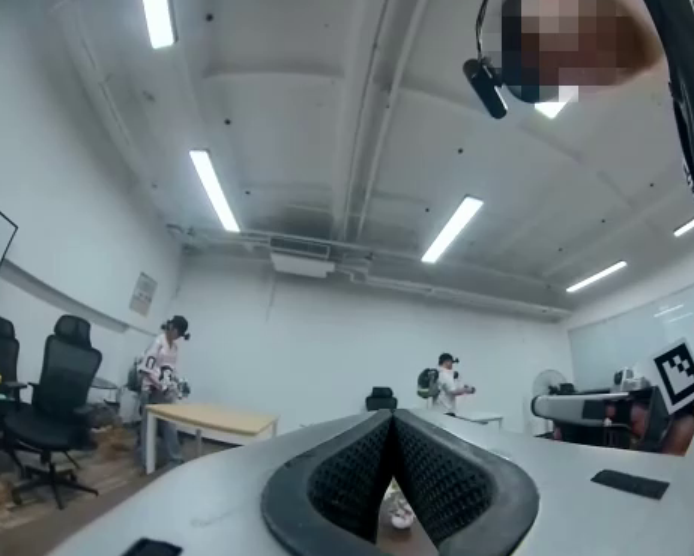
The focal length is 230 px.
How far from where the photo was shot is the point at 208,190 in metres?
2.263

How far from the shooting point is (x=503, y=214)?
3026mm

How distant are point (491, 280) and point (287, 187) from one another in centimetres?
426.9

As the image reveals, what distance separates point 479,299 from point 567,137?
2929 millimetres

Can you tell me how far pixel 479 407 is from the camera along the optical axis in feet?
10.511

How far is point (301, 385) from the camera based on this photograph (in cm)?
328.3

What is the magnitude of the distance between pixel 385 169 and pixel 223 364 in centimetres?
369.0

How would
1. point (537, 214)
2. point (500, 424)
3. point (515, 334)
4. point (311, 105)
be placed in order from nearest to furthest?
1. point (311, 105)
2. point (500, 424)
3. point (537, 214)
4. point (515, 334)

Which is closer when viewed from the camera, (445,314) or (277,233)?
(277,233)

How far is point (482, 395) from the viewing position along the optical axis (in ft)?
10.829

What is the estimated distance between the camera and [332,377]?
3367 millimetres

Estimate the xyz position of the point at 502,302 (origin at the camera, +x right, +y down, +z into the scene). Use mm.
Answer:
(2882, 428, 3602)

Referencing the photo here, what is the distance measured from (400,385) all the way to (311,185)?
10.791ft

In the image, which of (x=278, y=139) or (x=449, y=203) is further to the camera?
(x=449, y=203)

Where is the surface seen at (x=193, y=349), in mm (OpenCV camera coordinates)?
(-2538, 1093, 3348)

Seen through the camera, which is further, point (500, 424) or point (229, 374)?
point (229, 374)

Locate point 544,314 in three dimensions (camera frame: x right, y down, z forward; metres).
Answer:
(4.723, 0.819, 4.176)

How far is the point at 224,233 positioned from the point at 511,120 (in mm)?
4194

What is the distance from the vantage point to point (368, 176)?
2.859m

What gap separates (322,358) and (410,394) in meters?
1.562

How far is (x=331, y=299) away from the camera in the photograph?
394.0cm

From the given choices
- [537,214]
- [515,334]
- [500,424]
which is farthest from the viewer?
[515,334]

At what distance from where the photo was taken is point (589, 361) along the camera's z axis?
9.924ft
